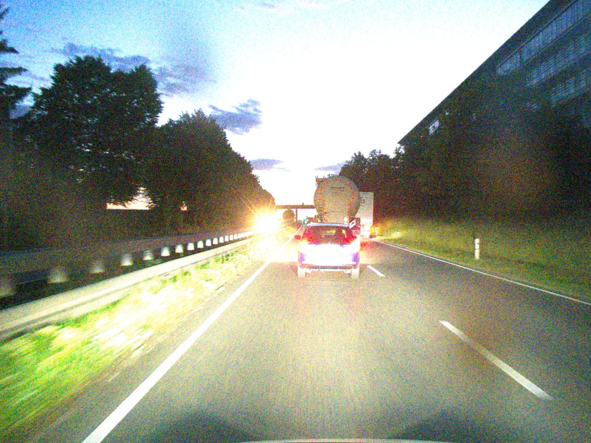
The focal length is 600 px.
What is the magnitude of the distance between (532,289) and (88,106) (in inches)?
1493

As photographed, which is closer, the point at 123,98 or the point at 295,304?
the point at 295,304

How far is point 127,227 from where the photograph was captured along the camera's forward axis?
57614mm

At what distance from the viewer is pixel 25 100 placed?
142 ft

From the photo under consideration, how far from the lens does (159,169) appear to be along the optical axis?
218ft

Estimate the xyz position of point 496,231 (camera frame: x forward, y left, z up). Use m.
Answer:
(29.30, -10.00, -0.48)

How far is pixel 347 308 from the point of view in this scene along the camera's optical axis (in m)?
10.6

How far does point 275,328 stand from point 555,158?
38208 mm

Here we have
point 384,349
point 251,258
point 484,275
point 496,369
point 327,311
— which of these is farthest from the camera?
point 251,258

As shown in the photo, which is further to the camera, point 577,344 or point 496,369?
point 577,344

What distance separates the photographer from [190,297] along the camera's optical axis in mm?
10278

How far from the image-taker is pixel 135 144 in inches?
1982

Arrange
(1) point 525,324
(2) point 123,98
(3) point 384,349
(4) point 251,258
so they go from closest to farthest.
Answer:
1. (3) point 384,349
2. (1) point 525,324
3. (4) point 251,258
4. (2) point 123,98

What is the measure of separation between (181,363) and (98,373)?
102 centimetres

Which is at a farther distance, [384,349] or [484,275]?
[484,275]

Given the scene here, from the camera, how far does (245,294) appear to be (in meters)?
12.4

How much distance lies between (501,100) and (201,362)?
48.1 meters

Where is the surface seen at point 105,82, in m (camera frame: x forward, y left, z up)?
(45.94, 14.39, 10.07)

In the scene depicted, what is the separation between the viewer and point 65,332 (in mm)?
5644

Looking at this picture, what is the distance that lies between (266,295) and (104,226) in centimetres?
3959

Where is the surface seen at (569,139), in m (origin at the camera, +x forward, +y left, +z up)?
(40.57, -18.96, 5.41)

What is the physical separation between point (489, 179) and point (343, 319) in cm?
4348

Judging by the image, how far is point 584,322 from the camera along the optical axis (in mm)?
9200
